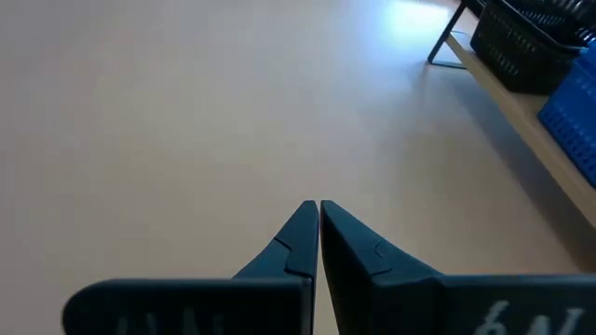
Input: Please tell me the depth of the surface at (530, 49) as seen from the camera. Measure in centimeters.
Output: 29.1 cm
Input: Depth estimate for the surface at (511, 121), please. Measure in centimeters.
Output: 29.2 cm
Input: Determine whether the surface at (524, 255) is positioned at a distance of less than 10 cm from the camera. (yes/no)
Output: No
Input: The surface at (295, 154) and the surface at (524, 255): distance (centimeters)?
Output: 20.1 cm
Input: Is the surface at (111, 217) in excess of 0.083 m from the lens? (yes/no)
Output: Yes
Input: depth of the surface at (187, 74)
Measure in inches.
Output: 11.1 in
